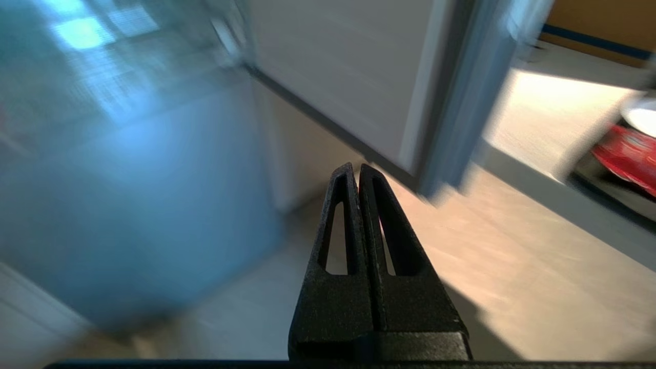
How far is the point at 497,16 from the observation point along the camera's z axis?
28.7 cm

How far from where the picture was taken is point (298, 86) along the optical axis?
1.793ft

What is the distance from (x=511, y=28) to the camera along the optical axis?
307 mm

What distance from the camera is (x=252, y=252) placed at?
114.6 cm

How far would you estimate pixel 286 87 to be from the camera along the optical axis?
0.58 m

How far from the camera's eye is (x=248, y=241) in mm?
1089

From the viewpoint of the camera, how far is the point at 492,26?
29.2cm
